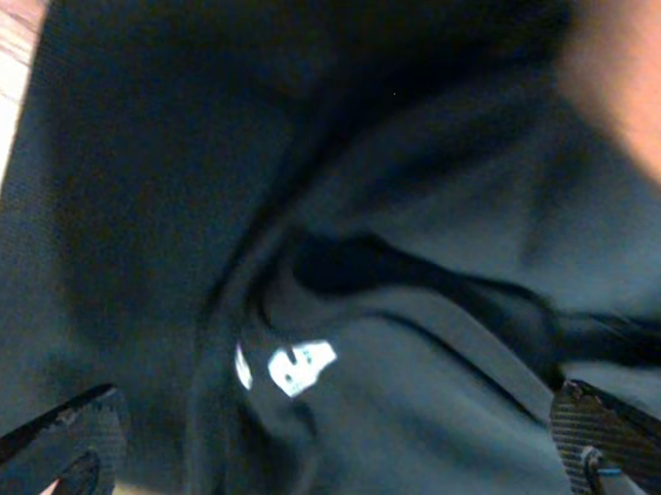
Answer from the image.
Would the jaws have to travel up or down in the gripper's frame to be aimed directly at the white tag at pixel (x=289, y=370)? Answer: Down.
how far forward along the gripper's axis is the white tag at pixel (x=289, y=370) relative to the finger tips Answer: About 4.2 centimeters.
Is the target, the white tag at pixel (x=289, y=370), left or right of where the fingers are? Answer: Left.
